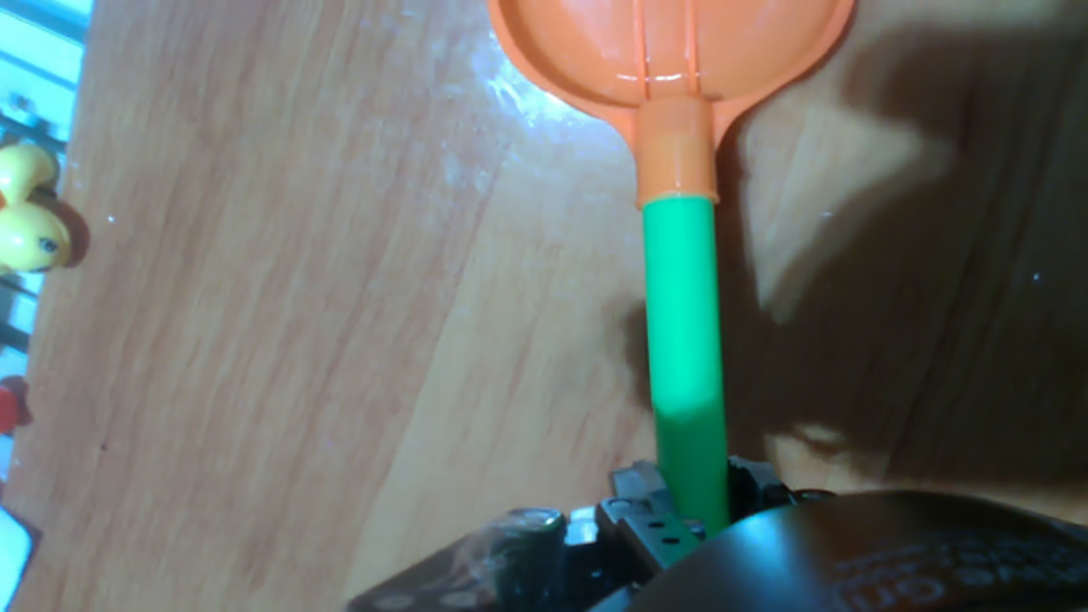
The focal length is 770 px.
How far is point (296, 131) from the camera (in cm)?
28.6
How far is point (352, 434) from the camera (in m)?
0.317
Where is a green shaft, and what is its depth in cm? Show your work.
Location: (677, 218)
Opposite edges: (649, 367), (719, 363)
Span in pixels = √((719 − 649)² + (367 − 363)²) = 70 px
Physical span ≈ 1.6 cm
Depth = focal length × physical span ÷ span in pixels = 770 × 1.6 ÷ 70 = 17.6 cm
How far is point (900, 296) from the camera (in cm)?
26.6
